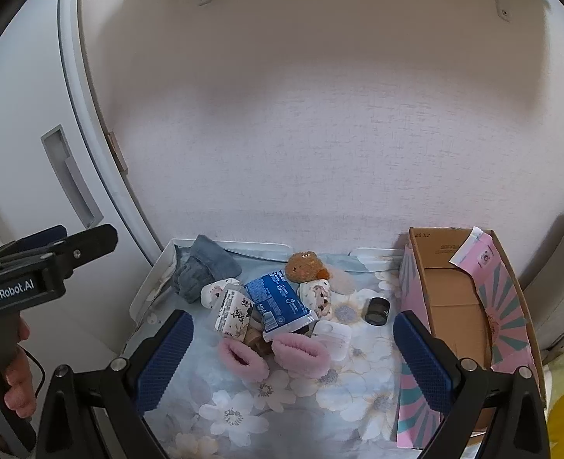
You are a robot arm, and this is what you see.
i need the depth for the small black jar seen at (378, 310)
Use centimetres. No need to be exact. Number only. 30
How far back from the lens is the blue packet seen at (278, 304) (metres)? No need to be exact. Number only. 0.33
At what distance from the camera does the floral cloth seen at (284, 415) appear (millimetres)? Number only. 236
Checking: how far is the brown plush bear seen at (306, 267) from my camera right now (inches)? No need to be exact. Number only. 14
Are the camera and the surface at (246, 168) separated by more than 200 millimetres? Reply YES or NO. YES
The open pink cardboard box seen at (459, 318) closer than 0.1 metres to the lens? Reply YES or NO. NO
